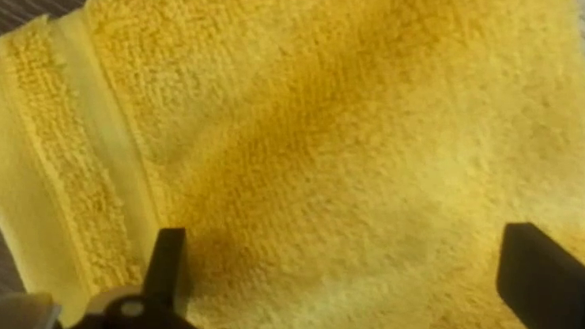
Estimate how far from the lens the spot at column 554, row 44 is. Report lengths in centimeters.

About 16.8 cm

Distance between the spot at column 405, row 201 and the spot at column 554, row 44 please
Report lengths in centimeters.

About 6.0 cm

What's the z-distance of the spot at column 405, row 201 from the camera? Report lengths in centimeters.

About 16.2 cm

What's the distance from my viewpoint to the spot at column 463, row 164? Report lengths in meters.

About 0.167 m

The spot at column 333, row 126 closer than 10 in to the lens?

Yes

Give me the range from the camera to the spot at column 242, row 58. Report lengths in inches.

About 6.2 in

